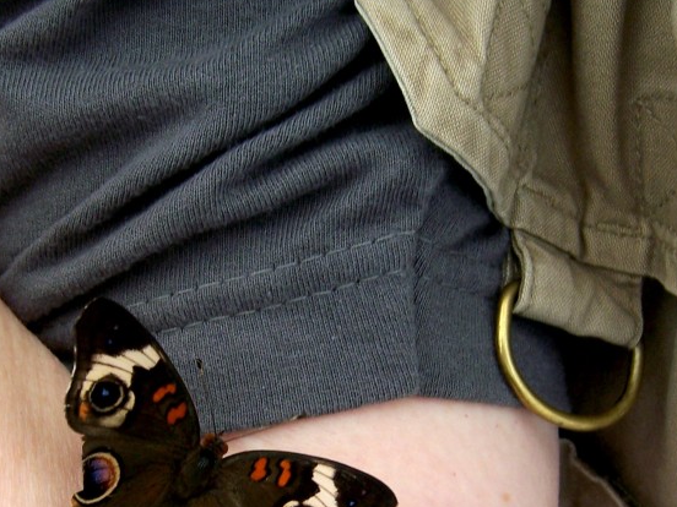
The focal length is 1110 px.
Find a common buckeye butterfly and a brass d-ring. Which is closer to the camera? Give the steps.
Common buckeye butterfly: pixel (190, 488), depth ~ 17.9 cm
Brass d-ring: pixel (537, 402), depth ~ 20.3 cm
Depths: 17.9 < 20.3
Closer to the camera: common buckeye butterfly
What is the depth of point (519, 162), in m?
0.201
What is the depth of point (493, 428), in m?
0.200
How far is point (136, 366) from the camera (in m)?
0.176
